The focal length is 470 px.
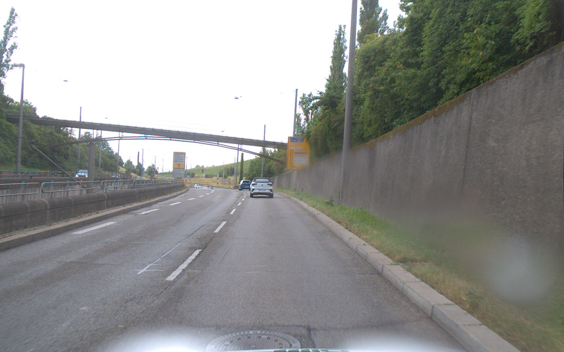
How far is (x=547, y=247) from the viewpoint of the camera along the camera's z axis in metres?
5.84

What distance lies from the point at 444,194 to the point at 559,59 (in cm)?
379

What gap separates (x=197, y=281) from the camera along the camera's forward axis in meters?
6.93

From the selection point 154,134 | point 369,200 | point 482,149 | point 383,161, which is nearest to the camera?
point 482,149

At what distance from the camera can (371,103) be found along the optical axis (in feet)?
73.7

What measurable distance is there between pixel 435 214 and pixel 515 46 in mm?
4075

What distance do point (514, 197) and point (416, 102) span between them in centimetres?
1028

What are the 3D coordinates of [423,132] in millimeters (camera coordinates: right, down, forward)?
(3262, -931, 11274)

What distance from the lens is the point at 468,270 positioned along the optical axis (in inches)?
261

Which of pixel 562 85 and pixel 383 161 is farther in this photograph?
pixel 383 161

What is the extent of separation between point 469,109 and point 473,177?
4.42 feet

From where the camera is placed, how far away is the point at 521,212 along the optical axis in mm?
6489

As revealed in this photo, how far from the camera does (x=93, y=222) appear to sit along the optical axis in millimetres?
14221

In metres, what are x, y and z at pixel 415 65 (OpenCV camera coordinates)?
(4.47, -3.58, 16.48)

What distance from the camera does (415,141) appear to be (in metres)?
11.9

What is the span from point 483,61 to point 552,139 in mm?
5494

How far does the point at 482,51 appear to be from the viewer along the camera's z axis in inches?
440

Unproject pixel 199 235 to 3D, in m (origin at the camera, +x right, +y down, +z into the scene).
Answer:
(-2.24, 1.52, 12.17)

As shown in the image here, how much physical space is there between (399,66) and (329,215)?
17.9 feet

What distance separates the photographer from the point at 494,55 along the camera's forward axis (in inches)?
425

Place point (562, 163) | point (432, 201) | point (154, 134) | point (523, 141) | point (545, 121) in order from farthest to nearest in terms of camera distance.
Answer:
point (154, 134) > point (432, 201) > point (523, 141) > point (545, 121) > point (562, 163)

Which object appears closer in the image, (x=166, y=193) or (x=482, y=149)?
(x=482, y=149)
